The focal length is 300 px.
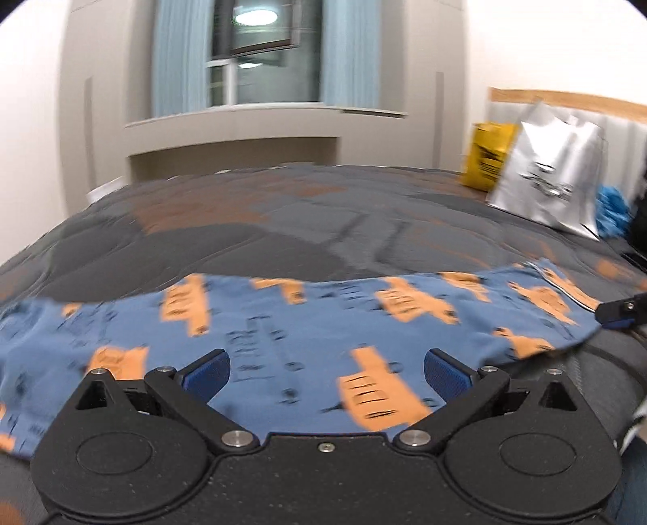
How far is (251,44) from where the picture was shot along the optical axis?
6.136ft

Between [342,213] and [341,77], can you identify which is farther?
[341,77]

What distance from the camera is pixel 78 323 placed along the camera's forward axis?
209mm

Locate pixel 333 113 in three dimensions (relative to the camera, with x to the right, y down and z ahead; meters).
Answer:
(0.035, -1.039, 1.703)

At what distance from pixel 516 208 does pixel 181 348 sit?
0.814 m

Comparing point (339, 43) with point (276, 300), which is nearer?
point (276, 300)

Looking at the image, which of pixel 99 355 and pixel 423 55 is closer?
pixel 99 355

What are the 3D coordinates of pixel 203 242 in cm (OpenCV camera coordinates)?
(-19.4, -5.8, 44.6)

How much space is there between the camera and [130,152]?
145.1 cm

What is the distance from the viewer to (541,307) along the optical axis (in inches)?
10.63

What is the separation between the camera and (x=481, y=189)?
0.977m

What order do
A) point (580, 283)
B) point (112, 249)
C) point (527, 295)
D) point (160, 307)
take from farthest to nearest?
point (112, 249)
point (580, 283)
point (527, 295)
point (160, 307)

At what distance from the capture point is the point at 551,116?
55.8cm

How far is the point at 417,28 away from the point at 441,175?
50.71 inches

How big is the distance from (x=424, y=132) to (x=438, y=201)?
4.774 ft

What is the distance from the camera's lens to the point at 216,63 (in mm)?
1823

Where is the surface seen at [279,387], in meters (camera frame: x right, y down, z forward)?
(-0.030, 0.068, 0.182)

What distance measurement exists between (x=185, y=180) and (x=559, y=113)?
1757mm

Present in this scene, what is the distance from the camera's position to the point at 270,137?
66.17 inches

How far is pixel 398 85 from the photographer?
1814 mm

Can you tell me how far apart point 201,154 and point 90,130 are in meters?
0.841

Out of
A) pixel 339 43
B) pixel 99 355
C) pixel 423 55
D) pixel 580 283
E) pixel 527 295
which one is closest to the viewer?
pixel 99 355

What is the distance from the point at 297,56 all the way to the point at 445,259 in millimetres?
2660
